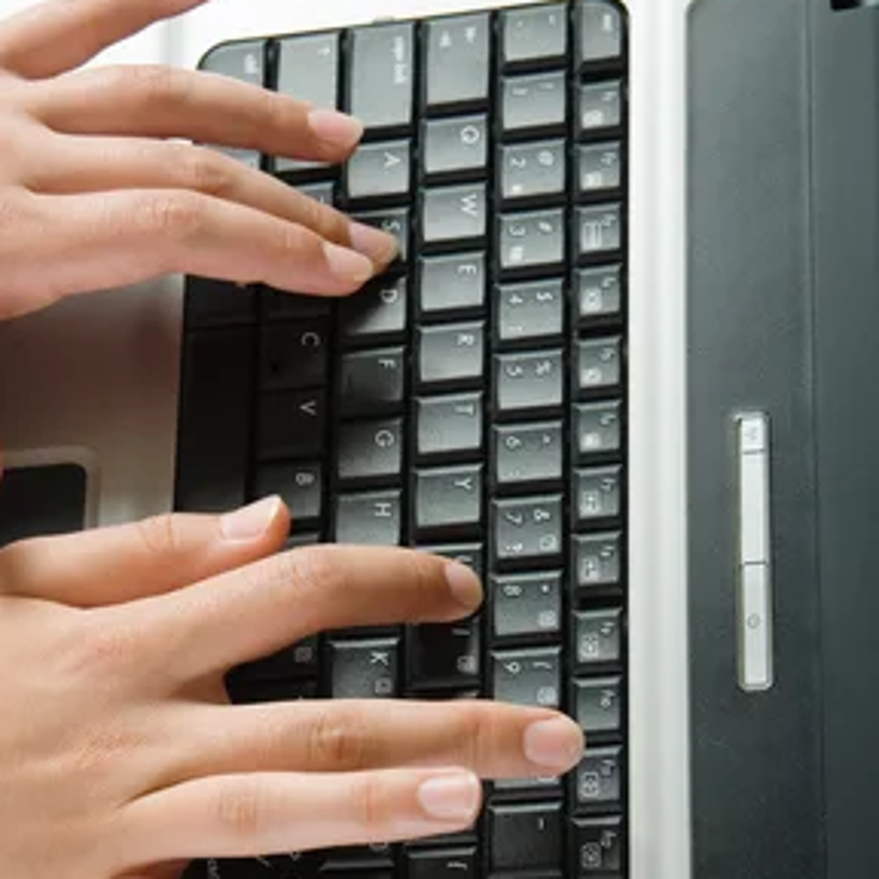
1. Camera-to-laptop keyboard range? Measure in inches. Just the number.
33
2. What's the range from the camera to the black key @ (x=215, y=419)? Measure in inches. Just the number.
34
